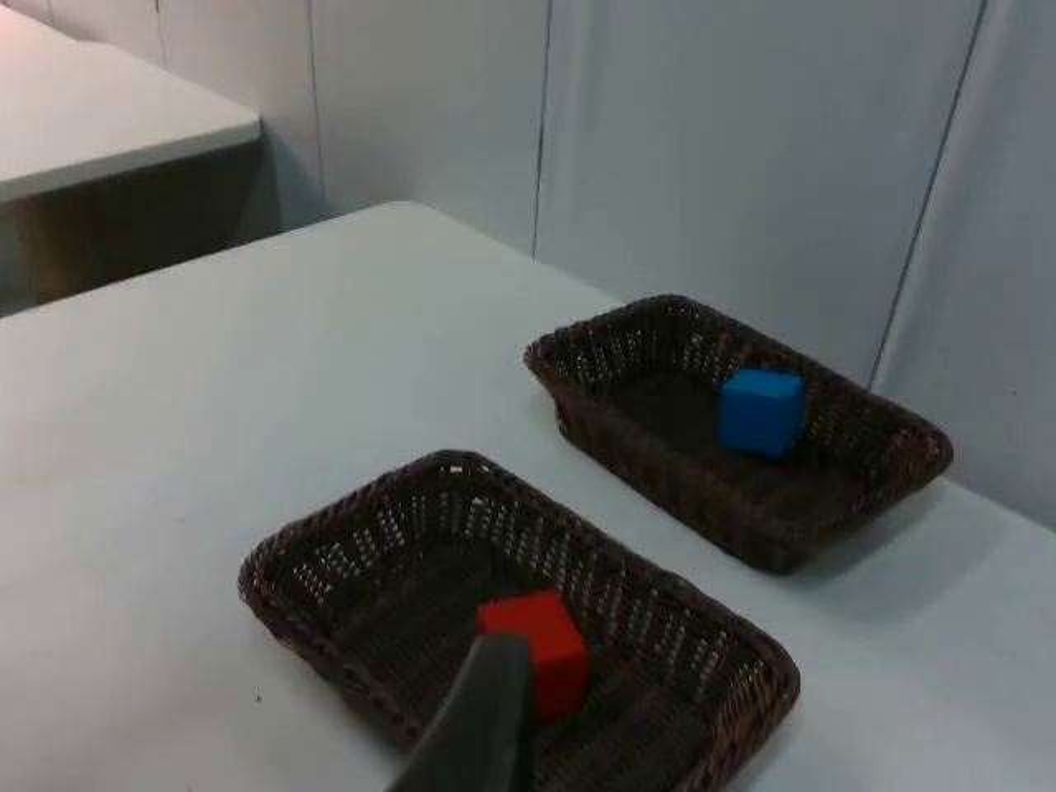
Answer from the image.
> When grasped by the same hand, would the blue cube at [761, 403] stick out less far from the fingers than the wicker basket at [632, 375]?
yes
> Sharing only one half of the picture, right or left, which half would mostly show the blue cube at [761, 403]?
right
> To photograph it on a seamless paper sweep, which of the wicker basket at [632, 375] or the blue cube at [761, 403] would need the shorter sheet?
the blue cube
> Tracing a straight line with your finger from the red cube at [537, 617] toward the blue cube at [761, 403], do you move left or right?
right
